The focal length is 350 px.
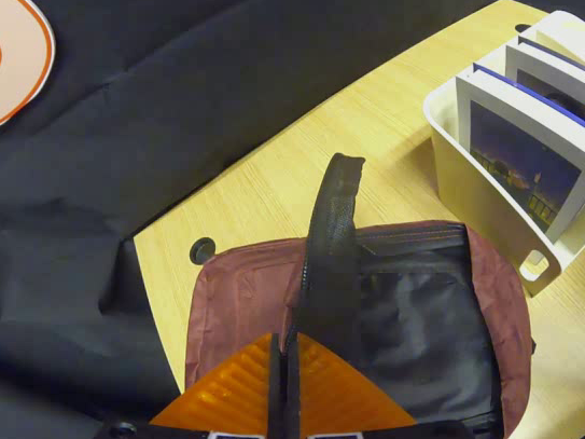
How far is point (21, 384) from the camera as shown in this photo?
15.63 inches

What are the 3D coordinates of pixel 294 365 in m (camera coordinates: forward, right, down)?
(0.116, 0.001, 0.060)

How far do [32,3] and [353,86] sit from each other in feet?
1.85

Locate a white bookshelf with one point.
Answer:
(533,249)

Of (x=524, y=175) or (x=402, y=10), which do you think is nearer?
(x=524, y=175)

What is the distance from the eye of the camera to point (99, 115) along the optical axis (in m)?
0.39

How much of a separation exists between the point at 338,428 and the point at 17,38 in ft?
1.50

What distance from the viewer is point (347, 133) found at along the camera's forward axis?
58.1 centimetres

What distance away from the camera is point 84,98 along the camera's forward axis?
1.152ft

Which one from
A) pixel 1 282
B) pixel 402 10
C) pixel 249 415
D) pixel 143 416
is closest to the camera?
pixel 249 415

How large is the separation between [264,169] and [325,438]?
1.865 ft

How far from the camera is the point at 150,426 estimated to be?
0.227ft

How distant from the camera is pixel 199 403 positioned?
8.9 cm

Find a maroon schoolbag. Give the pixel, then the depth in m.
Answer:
(232,303), 0.392 m

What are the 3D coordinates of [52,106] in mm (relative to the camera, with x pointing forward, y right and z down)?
(334, -300, -158)

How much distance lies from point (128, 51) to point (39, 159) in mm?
218

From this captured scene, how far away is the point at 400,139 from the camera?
53.7cm

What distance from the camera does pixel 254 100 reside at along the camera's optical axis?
1.681ft
